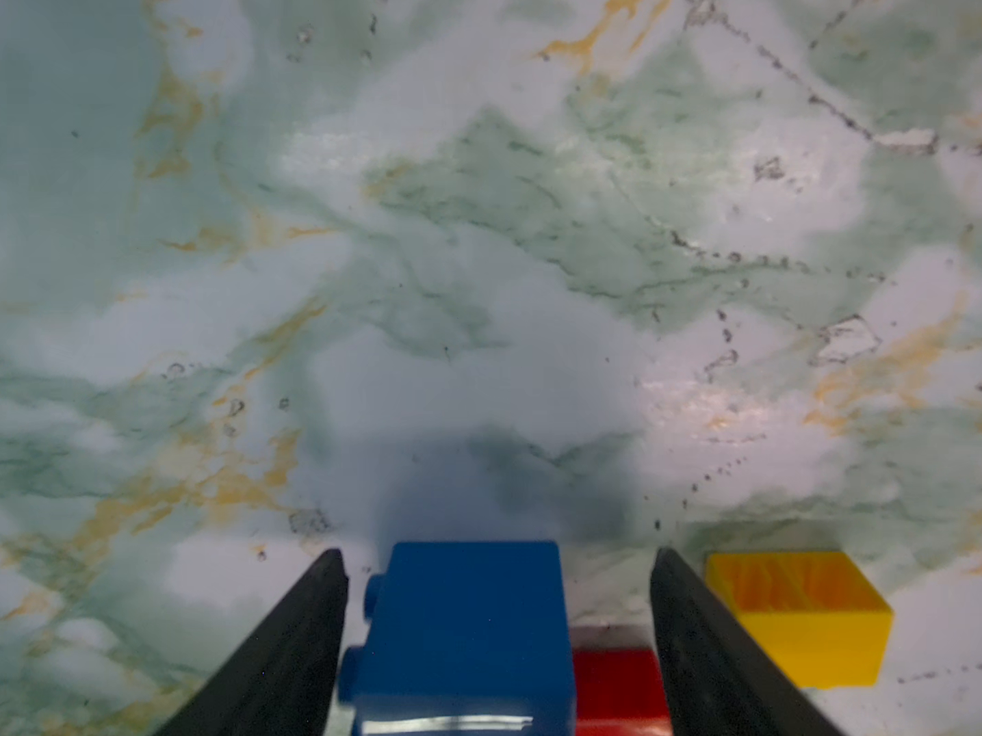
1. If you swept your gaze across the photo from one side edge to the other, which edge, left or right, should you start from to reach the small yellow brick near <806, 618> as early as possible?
Right
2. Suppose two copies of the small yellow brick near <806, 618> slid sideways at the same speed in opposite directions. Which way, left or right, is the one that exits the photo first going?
Right
